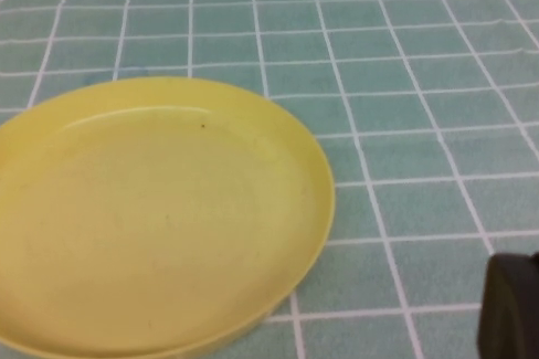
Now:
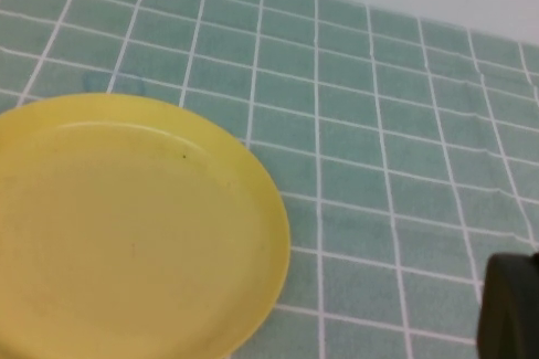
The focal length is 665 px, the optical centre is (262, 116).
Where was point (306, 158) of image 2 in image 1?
[332, 99]
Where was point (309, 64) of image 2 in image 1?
[313, 16]
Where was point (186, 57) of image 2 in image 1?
[185, 39]
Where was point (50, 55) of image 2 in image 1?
[48, 69]
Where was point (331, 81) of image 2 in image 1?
[340, 26]
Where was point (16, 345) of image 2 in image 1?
[62, 337]
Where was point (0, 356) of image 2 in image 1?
[46, 350]
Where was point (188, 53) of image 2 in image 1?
[186, 35]
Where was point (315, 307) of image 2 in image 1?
[376, 235]
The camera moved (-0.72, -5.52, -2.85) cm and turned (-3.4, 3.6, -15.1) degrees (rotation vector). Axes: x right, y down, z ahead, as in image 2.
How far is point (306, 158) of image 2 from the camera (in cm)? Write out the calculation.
Match in image 1: (332, 99)
Lens distortion: small
With the camera's turn undone = (332, 99) rotated by (3.4, -3.6, 15.1) degrees = (298, 73)
Parallax in y = 73 - 158 = -85 px
Pixels from centre = 73 - 116 = -43 px
Depth = (focal length × move down - pixels from centre × move ahead) / parallax = (665 × (-5.52) - (-43) × (-2.85)) / (-85) = (-3670.8 - 122.55) / (-85) = -3793.35 / (-85) = 44.6 cm
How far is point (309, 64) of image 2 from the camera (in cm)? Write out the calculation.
Match in image 1: (313, 16)
Lens distortion: small
With the camera's turn undone = (313, 16) rotated by (3.4, -3.6, 15.1) degrees = (301, -12)
Parallax in y = -12 - 64 = -76 px
Pixels from centre = -12 - 116 = -128 px
Depth = (focal length × move down - pixels from centre × move ahead) / parallax = (665 × (-5.52) - (-128) × (-2.85)) / (-76) = (-3670.8 - 364.8) / (-76) = -4035.6 / (-76) = 53.1 cm
